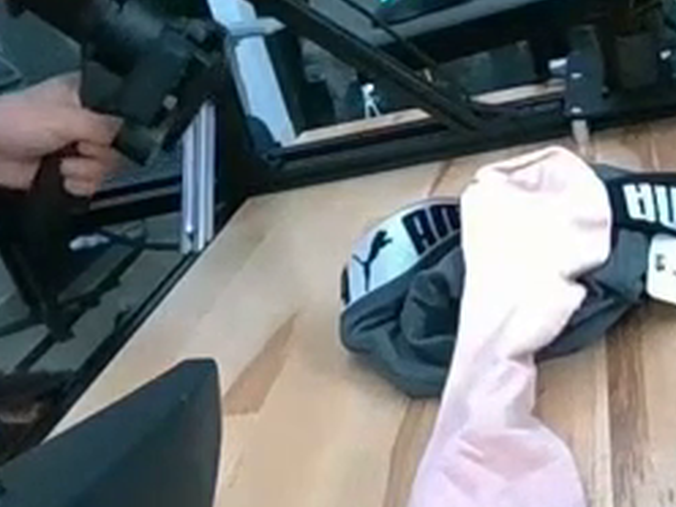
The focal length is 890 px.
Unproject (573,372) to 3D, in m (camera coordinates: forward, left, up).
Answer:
(0.421, -0.114, -0.057)

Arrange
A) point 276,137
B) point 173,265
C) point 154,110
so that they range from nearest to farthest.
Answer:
point 154,110 < point 173,265 < point 276,137

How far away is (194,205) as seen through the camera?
0.787 metres

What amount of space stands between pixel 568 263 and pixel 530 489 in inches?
5.22

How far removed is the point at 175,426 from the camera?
91 mm

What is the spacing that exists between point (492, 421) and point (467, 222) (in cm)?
12.1

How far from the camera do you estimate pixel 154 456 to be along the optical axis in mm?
86

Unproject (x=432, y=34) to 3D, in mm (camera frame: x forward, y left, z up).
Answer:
(1106, -120, 276)

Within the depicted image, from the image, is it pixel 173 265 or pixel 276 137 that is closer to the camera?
pixel 173 265

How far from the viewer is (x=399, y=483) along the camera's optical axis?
0.388 metres

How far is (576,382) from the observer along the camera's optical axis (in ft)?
1.357

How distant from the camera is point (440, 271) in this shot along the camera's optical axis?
1.537ft

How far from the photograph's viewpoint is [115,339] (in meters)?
0.622

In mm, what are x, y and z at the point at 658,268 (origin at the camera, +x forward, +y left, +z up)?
(446, -165, -8)

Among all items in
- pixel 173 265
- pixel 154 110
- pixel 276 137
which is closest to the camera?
pixel 154 110

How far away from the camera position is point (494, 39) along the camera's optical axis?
3.604 ft

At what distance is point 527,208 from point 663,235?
75mm

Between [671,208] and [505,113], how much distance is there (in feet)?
1.010

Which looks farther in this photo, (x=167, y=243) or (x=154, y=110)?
(x=167, y=243)

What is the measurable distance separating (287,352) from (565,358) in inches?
6.73

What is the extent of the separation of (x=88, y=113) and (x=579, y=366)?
0.962 ft

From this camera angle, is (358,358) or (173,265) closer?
(358,358)

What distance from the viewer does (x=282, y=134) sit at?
3.094 ft
